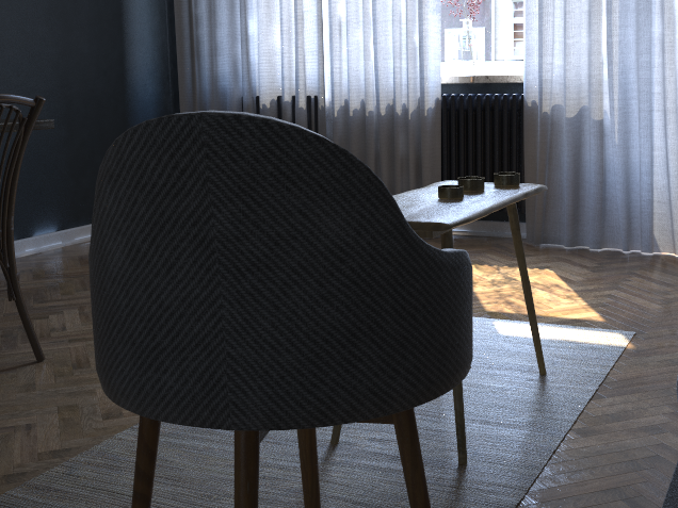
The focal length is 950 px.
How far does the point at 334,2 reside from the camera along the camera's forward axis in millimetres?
4870

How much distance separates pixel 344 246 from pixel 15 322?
8.03 feet

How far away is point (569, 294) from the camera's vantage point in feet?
11.8

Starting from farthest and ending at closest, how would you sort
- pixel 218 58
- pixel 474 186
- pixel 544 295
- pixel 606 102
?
pixel 218 58 → pixel 606 102 → pixel 544 295 → pixel 474 186

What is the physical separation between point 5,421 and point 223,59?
325 centimetres

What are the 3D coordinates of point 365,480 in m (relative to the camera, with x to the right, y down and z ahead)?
(0.06, 0.48, 2.02)

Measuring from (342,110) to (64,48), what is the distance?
4.81ft

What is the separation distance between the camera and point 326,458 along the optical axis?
2.14m

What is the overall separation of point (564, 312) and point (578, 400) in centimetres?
93

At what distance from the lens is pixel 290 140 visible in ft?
4.08

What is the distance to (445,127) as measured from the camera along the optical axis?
4.78m

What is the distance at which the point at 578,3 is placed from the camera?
4.32 m

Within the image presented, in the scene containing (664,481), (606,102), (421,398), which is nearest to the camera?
(421,398)

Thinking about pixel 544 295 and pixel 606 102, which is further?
pixel 606 102

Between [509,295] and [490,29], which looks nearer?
[509,295]

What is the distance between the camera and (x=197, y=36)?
538 centimetres

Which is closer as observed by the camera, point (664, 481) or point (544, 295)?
point (664, 481)

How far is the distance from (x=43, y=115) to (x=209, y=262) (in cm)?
381

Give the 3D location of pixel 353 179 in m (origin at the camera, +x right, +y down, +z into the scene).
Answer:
(0.02, -0.10, 1.29)

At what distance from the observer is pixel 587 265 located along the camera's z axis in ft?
13.5

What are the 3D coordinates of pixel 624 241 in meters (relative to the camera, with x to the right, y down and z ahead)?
(1.34, -0.06, 4.38)

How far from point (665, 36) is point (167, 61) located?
2.93 m

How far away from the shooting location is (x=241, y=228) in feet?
4.21
